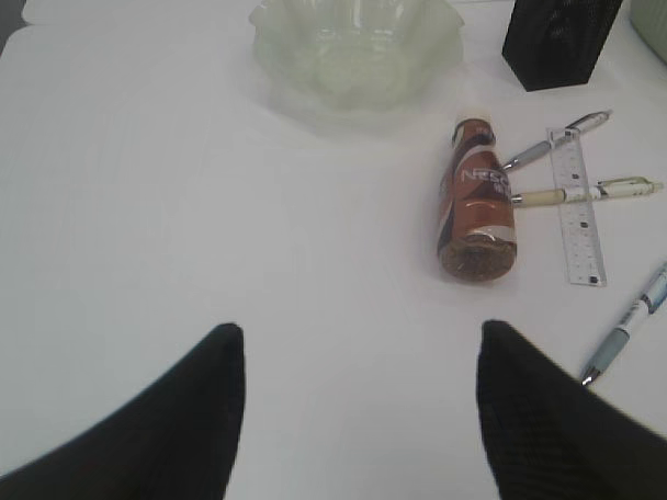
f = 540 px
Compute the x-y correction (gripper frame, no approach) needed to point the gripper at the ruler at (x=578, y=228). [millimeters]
182 millimeters to the right; 95 millimeters down
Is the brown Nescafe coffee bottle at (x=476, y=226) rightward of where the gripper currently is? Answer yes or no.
yes
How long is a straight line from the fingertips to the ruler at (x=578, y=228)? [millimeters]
about 377 millimeters
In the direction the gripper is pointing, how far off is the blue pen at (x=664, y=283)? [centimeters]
about 26.6 centimeters
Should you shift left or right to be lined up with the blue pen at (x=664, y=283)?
right
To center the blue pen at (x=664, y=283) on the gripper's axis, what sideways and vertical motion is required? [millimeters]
231 millimeters to the right; 120 millimeters down
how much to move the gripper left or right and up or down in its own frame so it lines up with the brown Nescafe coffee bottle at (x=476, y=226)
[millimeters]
83 millimeters to the right; 68 millimeters down
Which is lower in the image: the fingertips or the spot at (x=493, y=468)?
the spot at (x=493, y=468)
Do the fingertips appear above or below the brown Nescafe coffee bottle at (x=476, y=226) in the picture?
below
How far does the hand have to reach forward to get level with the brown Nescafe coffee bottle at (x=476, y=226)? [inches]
about 9.9 inches
